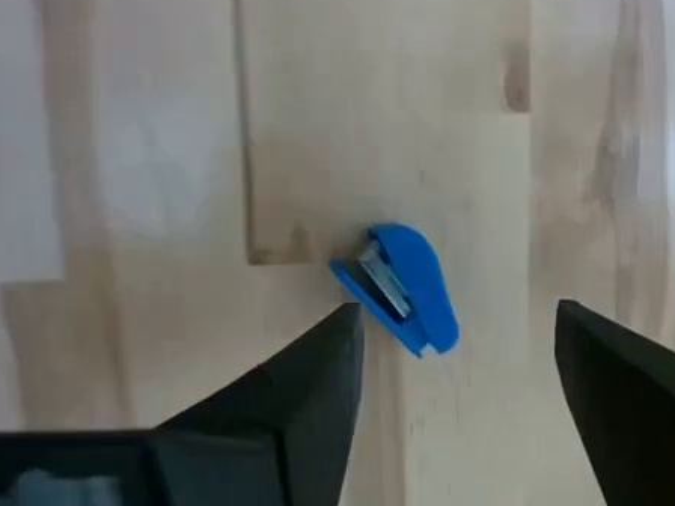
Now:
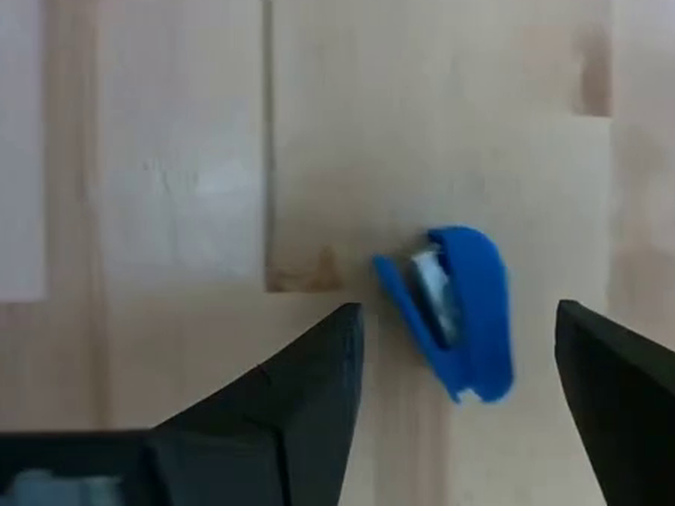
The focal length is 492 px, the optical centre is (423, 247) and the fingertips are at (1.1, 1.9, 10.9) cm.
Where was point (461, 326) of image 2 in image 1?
[410, 302]
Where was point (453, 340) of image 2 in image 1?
[406, 314]
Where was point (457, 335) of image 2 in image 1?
[408, 310]
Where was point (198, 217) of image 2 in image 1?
[187, 204]
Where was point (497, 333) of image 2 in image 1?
[441, 303]
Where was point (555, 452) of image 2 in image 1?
[494, 387]
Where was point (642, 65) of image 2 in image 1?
[557, 65]
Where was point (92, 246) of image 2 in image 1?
[99, 231]
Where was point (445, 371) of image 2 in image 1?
[404, 336]
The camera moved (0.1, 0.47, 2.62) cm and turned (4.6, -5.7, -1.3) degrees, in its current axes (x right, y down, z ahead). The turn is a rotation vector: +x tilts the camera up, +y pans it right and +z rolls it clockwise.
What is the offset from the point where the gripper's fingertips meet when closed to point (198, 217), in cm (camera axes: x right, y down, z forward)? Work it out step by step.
Same point in image 1: (187, 204)
Lens distortion: small
Corrected for the turn = (187, 204) rotated by (-4.6, 5.7, 1.3) degrees = (246, 240)
Parallax in x = 246 − 198 = 48 px
Pixels from centre = 246 − 423 = -177 px
Depth = (focal length × move right − pixels from centre × move ahead) ÷ parallax = (492 × 0.1 − (-177) × 2.62) ÷ 48 = (49.2 − (-463.74)) ÷ 48 = 512.94 ÷ 48 = 10.7 cm
Right of the camera = (x − centre x) × depth ÷ focal length = (198 − 423) × 10.7 ÷ 492 = -4.9 cm
Down from the camera = (y − centre y) × depth ÷ focal length = (217 − 247) × 10.7 ÷ 492 = -0.7 cm
Offset = (right, down, depth) − fingertips = (-4.9, -0.7, 10.7) − (1.1, 1.9, 10.9) = (-6.0, -2.6, -0.2) cm
Between the fingers? no
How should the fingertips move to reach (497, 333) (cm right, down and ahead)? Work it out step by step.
Same point in image 1: (441, 303)
Lens distortion: small, but there's too little parallax to triangulate reliably
Depth ≈ 10.9 cm
Right of the camera = (x − centre x) × depth ÷ focal length = (497 − 423) × 10.9 ÷ 492 = 1.6 cm
Down from the camera = (y − centre y) × depth ÷ focal length = (333 − 247) × 10.9 ÷ 492 = 1.9 cm
Offset = (right, down, depth) − fingertips = (1.6, 1.9, 10.9) − (1.1, 1.9, 10.9) = (0.5, 0.0, 0.0) cm
Between the fingers? yes
